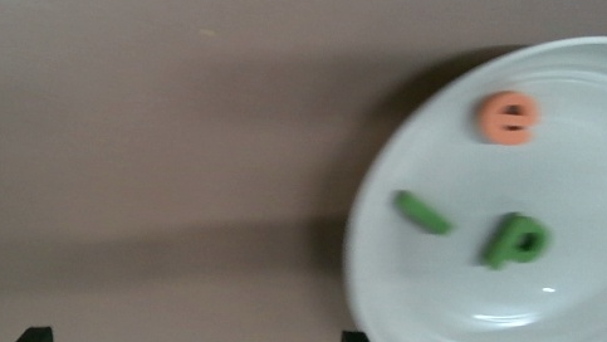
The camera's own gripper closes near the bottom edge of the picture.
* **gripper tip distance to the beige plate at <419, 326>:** 6 in
